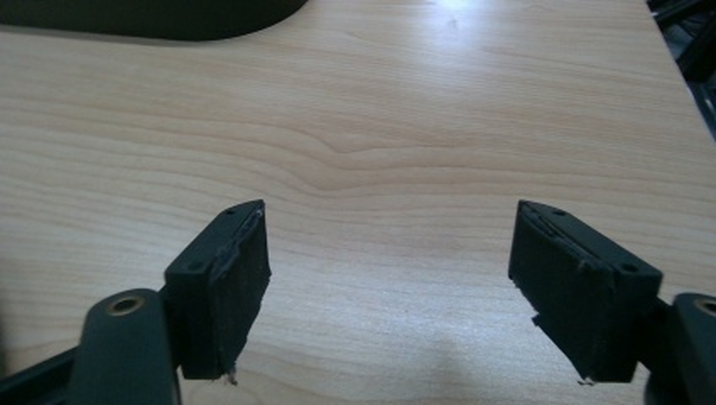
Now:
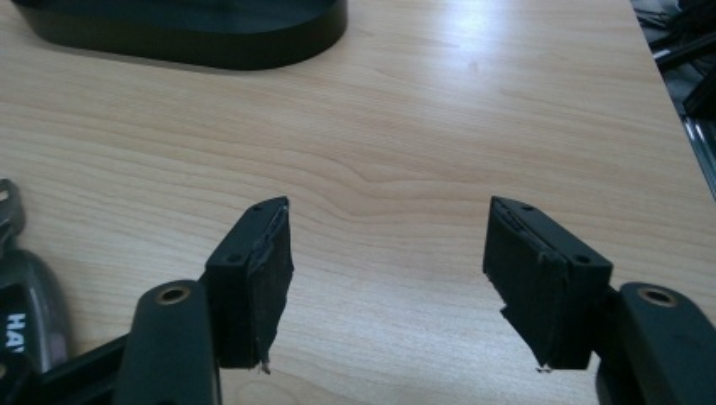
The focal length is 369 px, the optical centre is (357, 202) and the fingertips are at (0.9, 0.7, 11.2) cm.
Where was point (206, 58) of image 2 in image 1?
[158, 29]
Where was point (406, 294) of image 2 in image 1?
[382, 273]
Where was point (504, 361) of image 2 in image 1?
[493, 342]
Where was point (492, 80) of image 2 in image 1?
[473, 37]
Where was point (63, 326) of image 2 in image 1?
out of view
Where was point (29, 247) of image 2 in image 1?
out of view
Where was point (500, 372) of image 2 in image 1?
[490, 353]
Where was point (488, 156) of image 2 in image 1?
[470, 117]
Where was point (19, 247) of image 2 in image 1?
out of view
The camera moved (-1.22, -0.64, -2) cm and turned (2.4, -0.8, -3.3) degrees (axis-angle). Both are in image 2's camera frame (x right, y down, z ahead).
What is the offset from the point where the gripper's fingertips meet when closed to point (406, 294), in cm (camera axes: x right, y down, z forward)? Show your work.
In image 1: (382, 273)
Lens distortion: small
Without the rotation = (382, 273) rotated by (-2.4, 0.8, 3.3) degrees = (383, 291)
Shift in x = 383 - 406 = -23 px
Pixels from centre = 383 - 357 = 26 px
Depth = (focal length · move right - pixels from centre · move ahead) / shift = (369 · (-1.22) - 26 · (-2)) / (-23) = (-450.18 - (-52)) / (-23) = -398.18 / (-23) = 17.3 cm
Right of the camera = (x - centre x) · depth / focal length = (406 - 357) · 17.3 / 369 = 2.3 cm
Down from the camera = (y - centre y) · depth / focal length = (294 - 202) · 17.3 / 369 = 4.3 cm
Offset = (right, down, depth) - fingertips = (2.3, 4.3, 17.3) - (0.9, 0.7, 11.2) = (1.4, 3.6, 6.1) cm
Would closing now pinch that exact spot? no
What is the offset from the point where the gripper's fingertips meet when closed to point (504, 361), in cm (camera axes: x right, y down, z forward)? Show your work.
In image 1: (493, 342)
Lens distortion: small
Without the rotation = (493, 342) rotated by (-2.4, 0.8, 3.3) degrees = (492, 369)
Shift in x = 492 - 504 = -12 px
Pixels from centre = 492 - 357 = 135 px
Depth = (focal length · move right - pixels from centre · move ahead) / shift = (369 · (-1.22) - 135 · (-2)) / (-12) = (-450.18 - (-270)) / (-12) = -180.18 / (-12) = 15.0 cm
Right of the camera = (x - centre x) · depth / focal length = (504 - 357) · 15.0 / 369 = 6.0 cm
Down from the camera = (y - centre y) · depth / focal length = (361 - 202) · 15.0 / 369 = 6.5 cm
Offset = (right, down, depth) - fingertips = (6.0, 6.5, 15.0) - (0.9, 0.7, 11.2) = (5.1, 5.8, 3.8) cm
Would closing now pinch that exact spot? no
